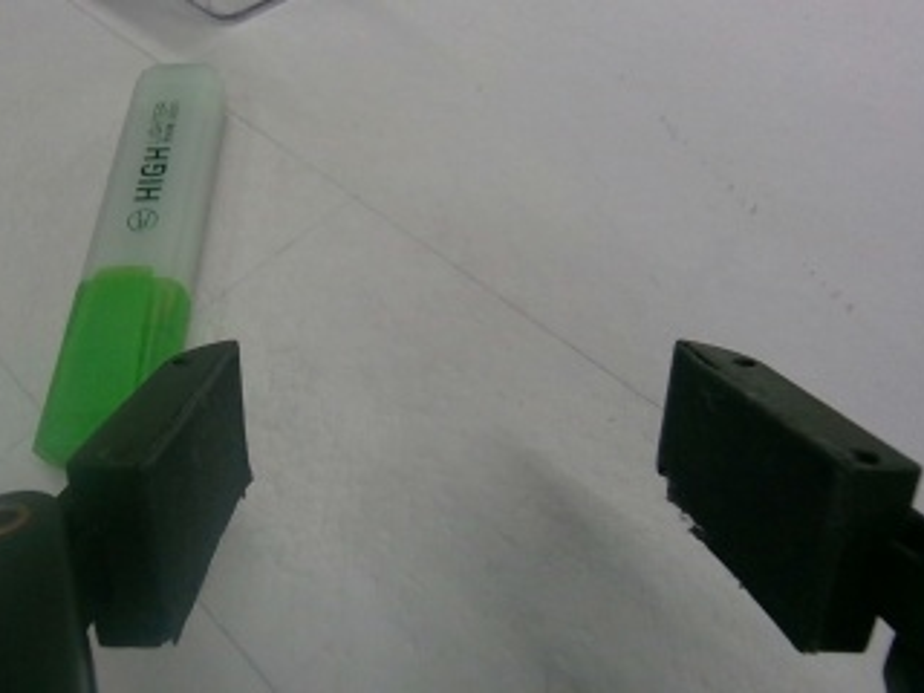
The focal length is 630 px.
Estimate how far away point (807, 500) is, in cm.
6.9
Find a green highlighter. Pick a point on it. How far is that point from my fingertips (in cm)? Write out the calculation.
Where the fingertips would meet: at (447, 382), depth: about 11.2 cm
Green highlighter: at (128, 321), depth: about 13.1 cm
Ahead = object depth - fingertip depth = 13.1 - 11.2 = 1.9 cm
Right of the fingertips: about -6.5 cm
Down from the fingertips: about -1.2 cm
Straight-line distance = sqrt(ahead^2 + right^2 + down^2) = sqrt(1.9^2 + (-6.5)^2 + (-1.2)^2) = 6.9 cm
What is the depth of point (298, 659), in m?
0.112
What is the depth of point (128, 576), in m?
0.067
